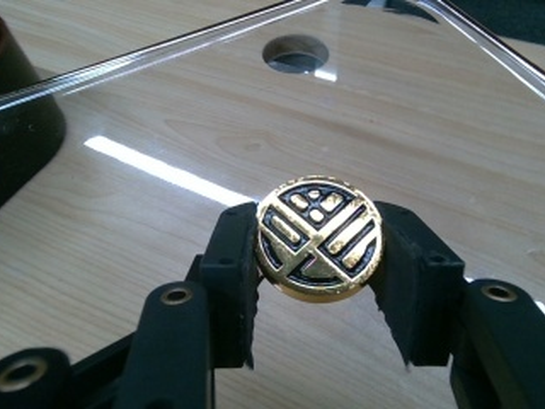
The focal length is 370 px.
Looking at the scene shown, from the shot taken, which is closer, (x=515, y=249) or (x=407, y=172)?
(x=515, y=249)

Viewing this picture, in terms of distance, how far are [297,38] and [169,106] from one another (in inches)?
4.67

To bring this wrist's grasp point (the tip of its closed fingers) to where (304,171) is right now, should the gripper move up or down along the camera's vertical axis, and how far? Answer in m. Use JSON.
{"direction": "up", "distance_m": 0.026}

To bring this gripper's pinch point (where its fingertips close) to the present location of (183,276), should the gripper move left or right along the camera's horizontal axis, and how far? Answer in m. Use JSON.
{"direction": "left", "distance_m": 0.055}

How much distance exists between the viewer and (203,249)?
187mm

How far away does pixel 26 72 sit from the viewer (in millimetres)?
201

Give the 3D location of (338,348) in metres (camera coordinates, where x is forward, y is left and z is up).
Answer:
(0.159, -0.028, -0.062)

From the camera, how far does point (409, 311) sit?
7.3cm

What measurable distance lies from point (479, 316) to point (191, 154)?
0.622 ft

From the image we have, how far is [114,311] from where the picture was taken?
6.76 inches

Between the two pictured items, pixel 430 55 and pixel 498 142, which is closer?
pixel 498 142

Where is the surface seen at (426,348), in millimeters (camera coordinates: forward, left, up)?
(73, -31, -29)

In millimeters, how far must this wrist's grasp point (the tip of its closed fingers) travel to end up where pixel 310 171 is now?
105

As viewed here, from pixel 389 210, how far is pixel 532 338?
0.140ft

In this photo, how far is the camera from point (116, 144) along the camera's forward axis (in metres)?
0.231

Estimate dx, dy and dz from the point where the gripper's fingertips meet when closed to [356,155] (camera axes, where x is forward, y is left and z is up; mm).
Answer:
(107, -38, 35)

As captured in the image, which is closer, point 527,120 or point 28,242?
point 28,242

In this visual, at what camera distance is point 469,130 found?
0.749 ft

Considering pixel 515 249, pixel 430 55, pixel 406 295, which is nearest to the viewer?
pixel 406 295

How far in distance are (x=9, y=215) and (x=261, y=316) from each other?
149 mm

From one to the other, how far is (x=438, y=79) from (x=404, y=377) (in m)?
0.201

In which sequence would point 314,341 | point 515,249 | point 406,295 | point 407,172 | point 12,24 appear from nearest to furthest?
point 406,295
point 314,341
point 515,249
point 407,172
point 12,24

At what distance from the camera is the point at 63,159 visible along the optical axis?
225 mm

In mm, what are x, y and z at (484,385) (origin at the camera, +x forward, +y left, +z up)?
(61, -36, -31)

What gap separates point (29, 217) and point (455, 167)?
239mm

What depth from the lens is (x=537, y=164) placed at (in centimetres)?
21.1

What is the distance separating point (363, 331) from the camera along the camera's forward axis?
162 millimetres
